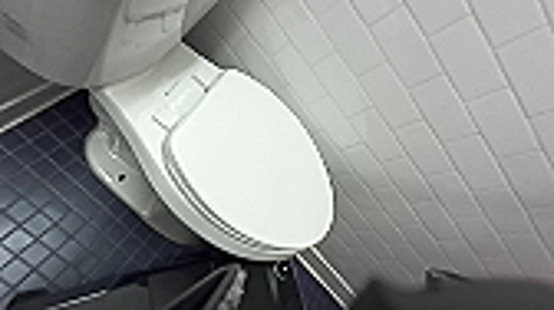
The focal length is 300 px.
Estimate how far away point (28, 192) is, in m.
0.762
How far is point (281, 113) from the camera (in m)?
0.736
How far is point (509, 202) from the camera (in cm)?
67.0
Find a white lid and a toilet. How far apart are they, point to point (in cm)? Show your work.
White lid: at (242, 150), depth: about 62.2 cm
Toilet: at (202, 153), depth: about 55.8 cm
Offset in the image plane: about 6.9 cm
Depth offset = 62.2 - 55.8 = 6.4 cm
Distance = sqrt(offset in the image plane^2 + depth offset^2) = sqrt(6.9^2 + 6.4^2) = 9.4 cm
